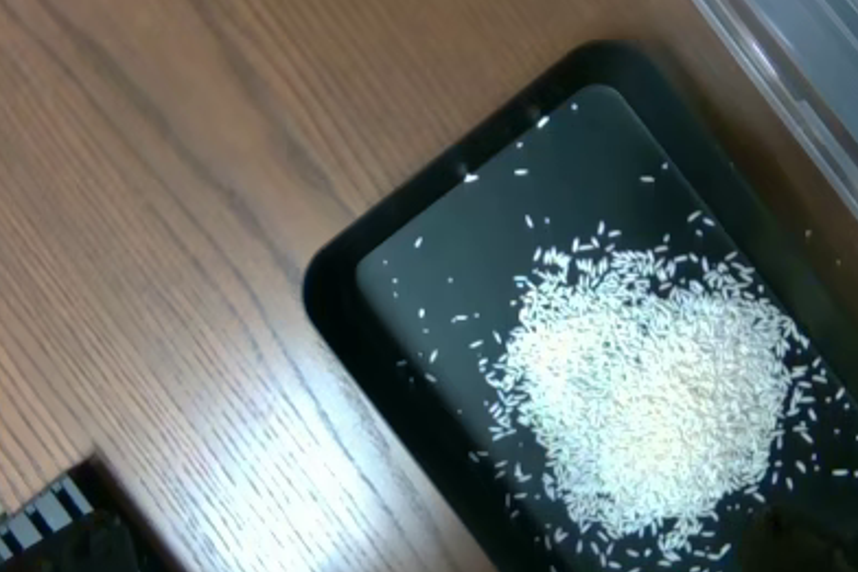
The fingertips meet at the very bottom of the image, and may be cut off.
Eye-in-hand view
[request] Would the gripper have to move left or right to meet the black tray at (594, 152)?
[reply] right
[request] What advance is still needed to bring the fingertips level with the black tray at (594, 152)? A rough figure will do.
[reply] 27cm
